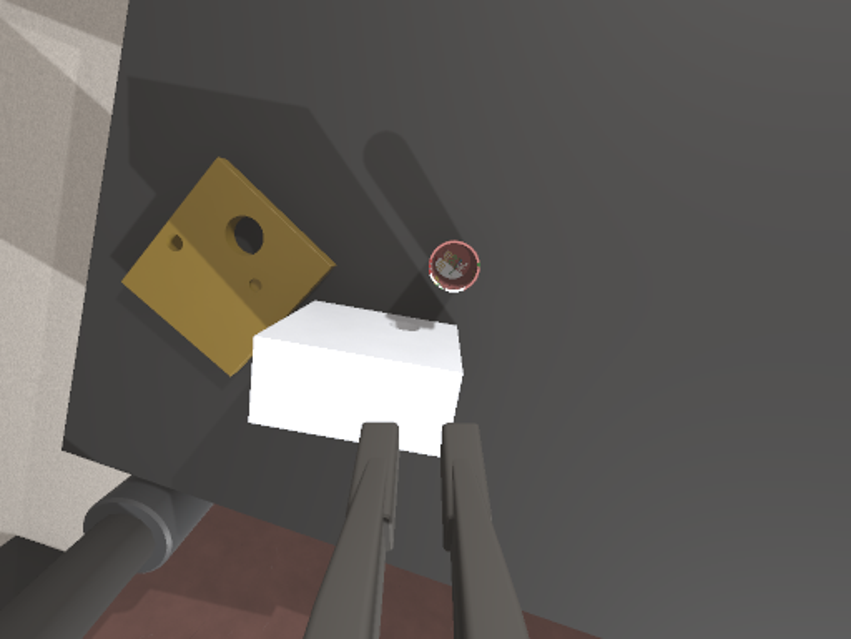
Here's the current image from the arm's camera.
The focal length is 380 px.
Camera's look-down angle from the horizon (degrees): 76
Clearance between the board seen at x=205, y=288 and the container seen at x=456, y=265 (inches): 3.2
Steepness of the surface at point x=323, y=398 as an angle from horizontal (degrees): 0
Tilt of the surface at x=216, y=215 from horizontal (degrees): 0
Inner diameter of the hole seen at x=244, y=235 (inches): 1.2
